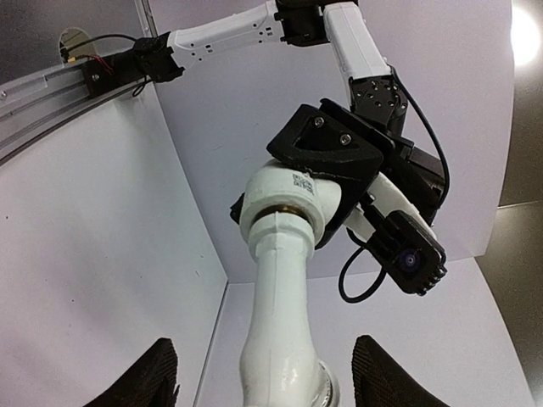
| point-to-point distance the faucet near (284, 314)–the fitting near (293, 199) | 49 millimeters |
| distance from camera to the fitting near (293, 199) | 118 millimeters |
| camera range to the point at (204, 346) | 770 millimeters |
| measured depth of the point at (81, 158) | 428 millimeters |
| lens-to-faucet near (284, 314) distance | 84 millimeters |
